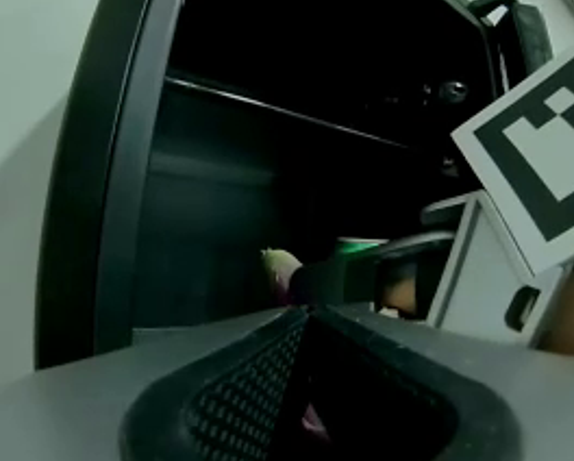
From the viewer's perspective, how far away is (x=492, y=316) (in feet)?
0.256

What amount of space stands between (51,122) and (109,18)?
1.262ft

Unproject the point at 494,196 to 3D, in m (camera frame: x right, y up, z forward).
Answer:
(0.061, 0.008, 0.086)

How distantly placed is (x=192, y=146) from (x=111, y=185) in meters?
0.335

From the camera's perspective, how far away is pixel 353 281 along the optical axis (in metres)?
0.142

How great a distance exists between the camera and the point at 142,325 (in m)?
0.412

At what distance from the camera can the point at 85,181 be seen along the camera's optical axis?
0.359 feet

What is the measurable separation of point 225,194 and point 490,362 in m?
0.418

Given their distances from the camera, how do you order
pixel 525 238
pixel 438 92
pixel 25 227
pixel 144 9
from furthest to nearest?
pixel 25 227, pixel 438 92, pixel 144 9, pixel 525 238

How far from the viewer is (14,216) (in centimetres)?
37.7

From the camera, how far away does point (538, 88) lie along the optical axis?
8.3 cm

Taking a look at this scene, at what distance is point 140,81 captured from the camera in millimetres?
117

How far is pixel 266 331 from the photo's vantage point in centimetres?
10.2

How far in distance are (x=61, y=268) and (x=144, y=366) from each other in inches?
2.20

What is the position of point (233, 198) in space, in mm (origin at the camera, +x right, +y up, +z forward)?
(-76, 43, 466)

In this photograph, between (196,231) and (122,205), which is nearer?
(122,205)

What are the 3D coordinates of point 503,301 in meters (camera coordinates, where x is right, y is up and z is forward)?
(0.055, -0.021, 0.077)

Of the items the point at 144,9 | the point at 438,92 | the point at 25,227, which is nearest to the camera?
the point at 144,9

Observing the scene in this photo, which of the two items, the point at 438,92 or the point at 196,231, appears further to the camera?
the point at 196,231

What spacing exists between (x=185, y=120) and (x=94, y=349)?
369 millimetres

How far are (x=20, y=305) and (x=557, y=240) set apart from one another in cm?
53.9

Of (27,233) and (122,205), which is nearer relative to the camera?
(122,205)

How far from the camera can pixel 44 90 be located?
37.7cm
